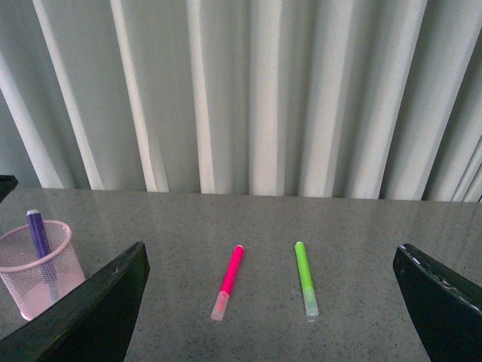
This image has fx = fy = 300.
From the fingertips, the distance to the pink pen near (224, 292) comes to 33.1 cm.
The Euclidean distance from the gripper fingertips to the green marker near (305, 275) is 36.0 cm.
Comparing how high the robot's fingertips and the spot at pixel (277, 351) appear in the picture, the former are higher.
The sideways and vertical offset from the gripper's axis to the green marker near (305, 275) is 8.4 cm to the right and 26.1 cm down.
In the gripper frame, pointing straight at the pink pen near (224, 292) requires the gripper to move down.
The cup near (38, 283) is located 35.4 cm from the end effector's fingertips.
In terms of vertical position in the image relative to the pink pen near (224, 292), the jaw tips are further up.
